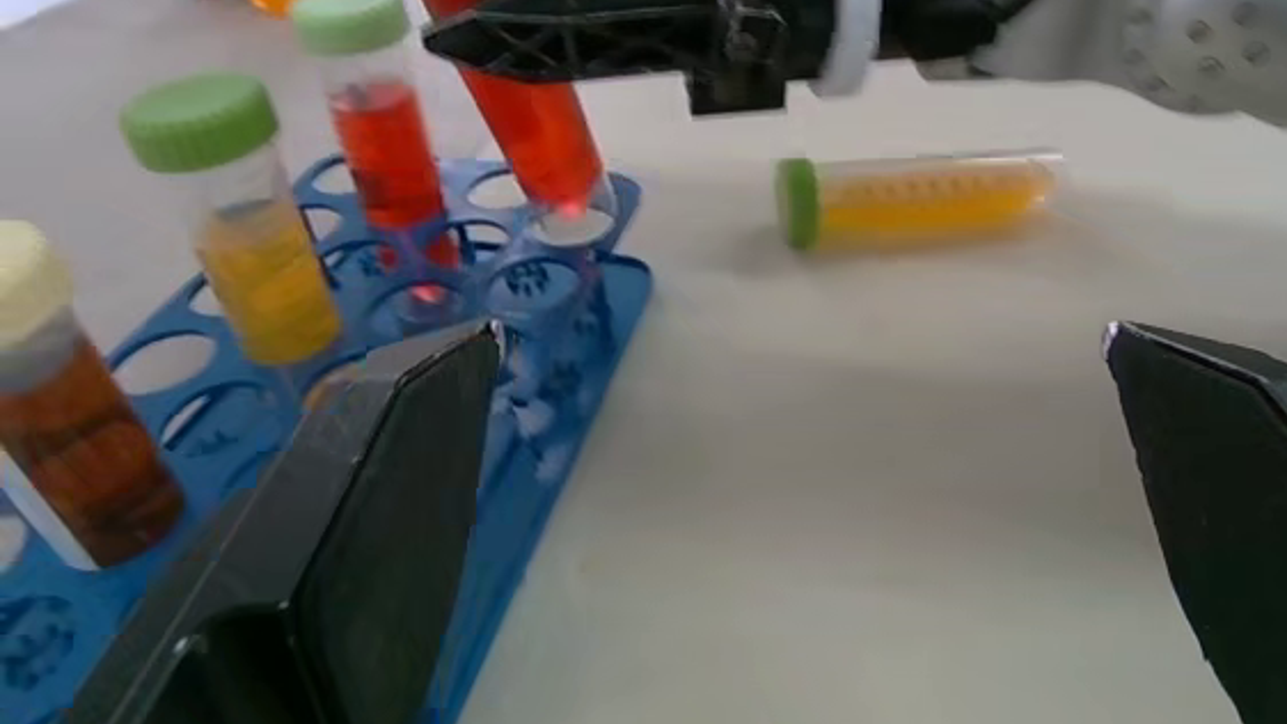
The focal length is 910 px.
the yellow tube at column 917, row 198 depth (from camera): 37 cm
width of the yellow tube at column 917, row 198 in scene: 4 cm
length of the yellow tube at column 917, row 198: 11 cm
